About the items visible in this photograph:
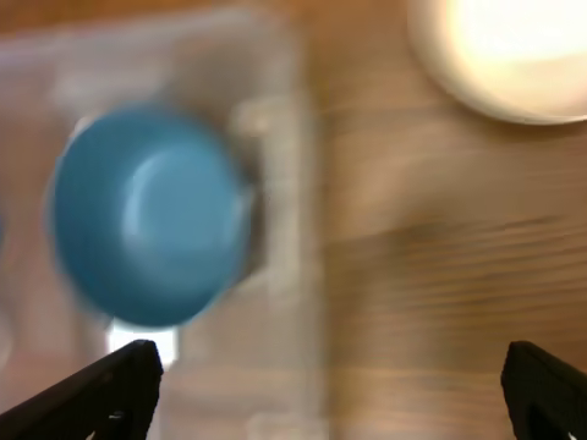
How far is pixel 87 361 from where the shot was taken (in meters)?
0.42

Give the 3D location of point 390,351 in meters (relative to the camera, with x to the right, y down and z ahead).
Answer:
(0.082, 0.110, 0.326)

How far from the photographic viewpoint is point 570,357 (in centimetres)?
28.4

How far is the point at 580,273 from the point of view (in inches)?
10.99

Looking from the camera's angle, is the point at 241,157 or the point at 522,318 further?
the point at 241,157

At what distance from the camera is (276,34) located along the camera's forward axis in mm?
340

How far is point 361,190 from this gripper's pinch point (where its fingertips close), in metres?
0.24

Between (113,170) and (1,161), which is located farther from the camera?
(1,161)

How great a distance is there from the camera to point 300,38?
1.096 feet

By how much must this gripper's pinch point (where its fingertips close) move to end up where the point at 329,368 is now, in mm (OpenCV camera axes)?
(24, 95, 249)

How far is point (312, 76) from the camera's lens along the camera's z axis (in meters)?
0.33

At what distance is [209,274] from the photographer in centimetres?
36.0

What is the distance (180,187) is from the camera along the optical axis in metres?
0.37

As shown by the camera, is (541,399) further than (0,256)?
No

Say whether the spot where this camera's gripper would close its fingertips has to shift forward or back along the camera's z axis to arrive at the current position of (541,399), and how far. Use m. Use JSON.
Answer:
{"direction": "back", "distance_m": 0.020}

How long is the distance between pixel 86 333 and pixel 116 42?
28.9 centimetres

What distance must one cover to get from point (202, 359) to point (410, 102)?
0.970ft

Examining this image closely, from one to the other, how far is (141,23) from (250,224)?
21.5 cm

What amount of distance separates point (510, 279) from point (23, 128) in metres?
0.49

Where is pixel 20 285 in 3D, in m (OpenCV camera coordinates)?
(-0.289, 0.069, 0.443)

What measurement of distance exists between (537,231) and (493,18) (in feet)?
0.54

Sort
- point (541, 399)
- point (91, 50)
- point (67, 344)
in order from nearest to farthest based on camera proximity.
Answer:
point (541, 399)
point (91, 50)
point (67, 344)

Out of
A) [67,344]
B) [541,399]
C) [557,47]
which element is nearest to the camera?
[541,399]

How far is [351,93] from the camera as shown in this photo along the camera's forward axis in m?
0.32

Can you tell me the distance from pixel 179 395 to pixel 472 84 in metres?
0.38

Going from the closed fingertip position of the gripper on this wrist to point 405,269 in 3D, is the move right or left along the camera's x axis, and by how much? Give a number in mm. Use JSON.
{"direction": "right", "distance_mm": 84}

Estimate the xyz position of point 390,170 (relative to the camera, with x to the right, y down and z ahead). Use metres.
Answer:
(0.080, -0.040, 0.318)
